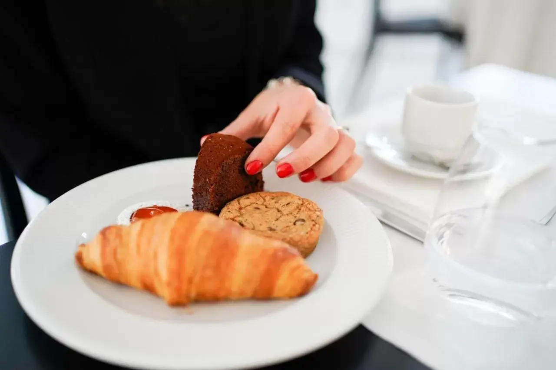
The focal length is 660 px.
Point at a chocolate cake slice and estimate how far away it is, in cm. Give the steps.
Position in the image: (222, 173)
Endpoints: (209, 211), (235, 136)
Size in the image = √((235 − 209)² + (211 − 136)²) = 79 px
Real size ≈ 6.0 cm
Distance = focal length × real size ÷ size in the image = 660 × 6.0 ÷ 79 = 50.1 cm
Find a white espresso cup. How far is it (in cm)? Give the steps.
Position in the image: (438, 121)
Endpoints: (424, 156), (450, 87)
Size in the image = √((450 − 424)² + (156 − 87)²) = 74 px
Real size ≈ 6.4 cm
Distance = focal length × real size ÷ size in the image = 660 × 6.4 ÷ 74 = 57.1 cm
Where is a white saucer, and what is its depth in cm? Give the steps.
Position in the image: (407, 162)
Endpoints: (365, 140), (490, 174)
Size in the image = √((490 − 365)² + (174 − 140)²) = 130 px
Real size ≈ 11.5 cm
Distance = focal length × real size ÷ size in the image = 660 × 11.5 ÷ 130 = 58.4 cm
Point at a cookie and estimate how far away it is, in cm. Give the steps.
Position in the image: (278, 218)
Endpoints: (227, 204), (322, 230)
Size in the image = √((322 − 227)² + (230 − 204)²) = 98 px
Real size ≈ 7.0 cm
Distance = focal length × real size ÷ size in the image = 660 × 7.0 ÷ 98 = 47.1 cm
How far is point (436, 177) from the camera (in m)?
0.547
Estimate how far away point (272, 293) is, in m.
0.403
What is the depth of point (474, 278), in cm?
42.4
